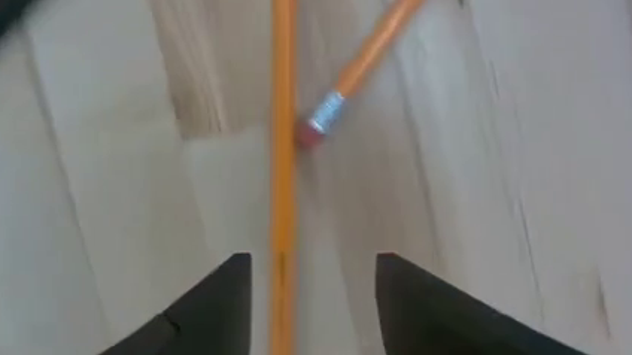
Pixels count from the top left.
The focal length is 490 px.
**In camera terms, does the TCP go up or down to point at the orange pencil located at <315, 126>?**
up

**how far forward along the gripper's axis is the orange pencil located at <315, 126> relative to the finger tips
In centimetres, please.**
7

